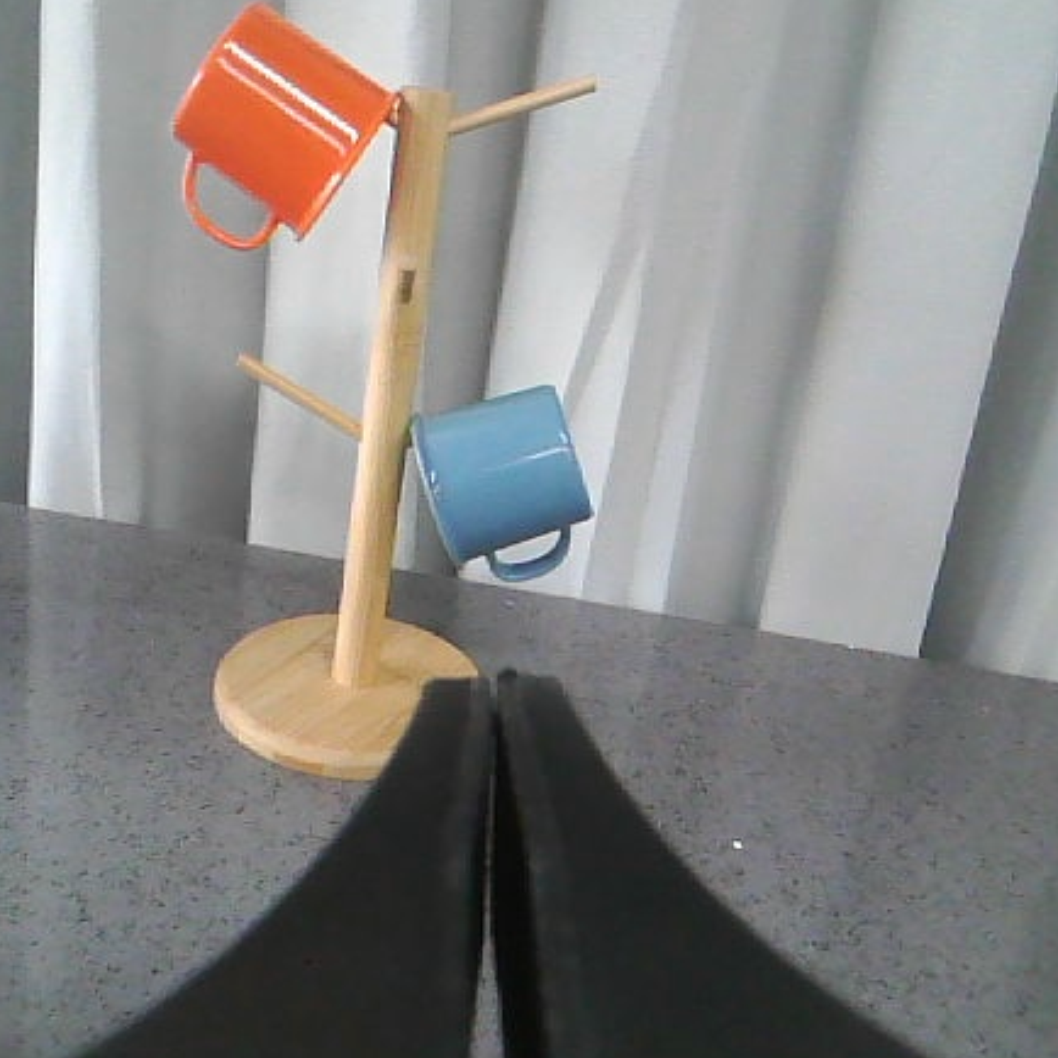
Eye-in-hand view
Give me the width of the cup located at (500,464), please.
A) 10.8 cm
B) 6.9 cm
B)
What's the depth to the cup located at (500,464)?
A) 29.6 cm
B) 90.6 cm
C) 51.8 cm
C)
